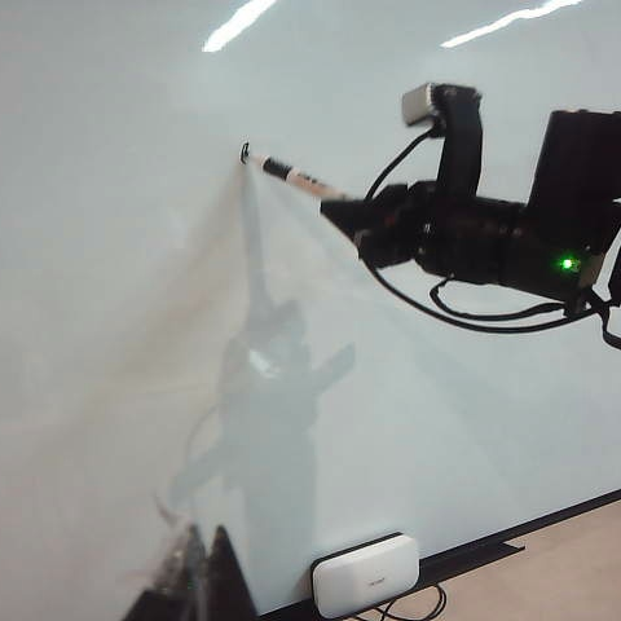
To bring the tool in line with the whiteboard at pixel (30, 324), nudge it left.
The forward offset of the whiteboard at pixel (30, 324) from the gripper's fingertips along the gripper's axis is 35.5cm.
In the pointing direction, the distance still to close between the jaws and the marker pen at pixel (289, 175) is 44.0cm.
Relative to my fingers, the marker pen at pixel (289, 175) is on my right.
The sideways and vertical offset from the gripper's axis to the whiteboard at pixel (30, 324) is 18.5cm left and 16.5cm down.
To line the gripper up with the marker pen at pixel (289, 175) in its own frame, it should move 3.0cm right and 6.4cm down.
